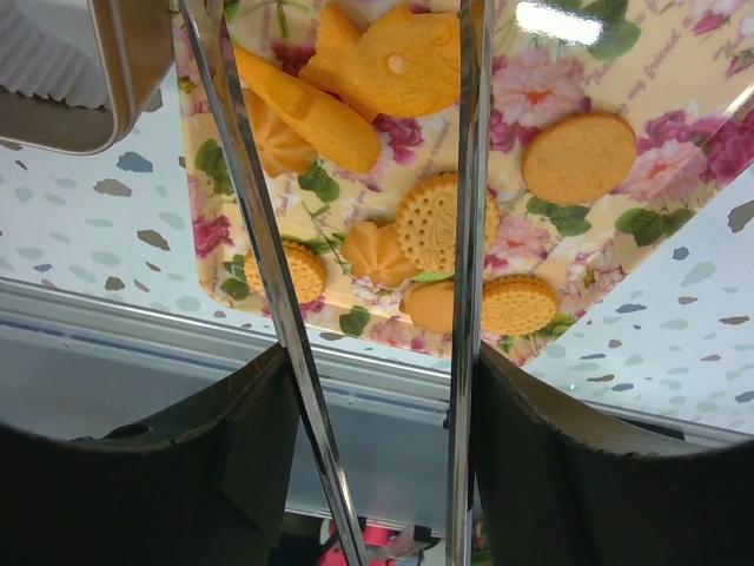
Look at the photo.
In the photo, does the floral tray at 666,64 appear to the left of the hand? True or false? false
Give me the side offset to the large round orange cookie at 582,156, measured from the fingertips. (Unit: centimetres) Probably 8.0 cm to the right.
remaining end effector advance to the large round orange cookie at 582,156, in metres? Looks like 0.077 m.
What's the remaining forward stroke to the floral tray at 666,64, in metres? 0.081 m in the pointing direction.
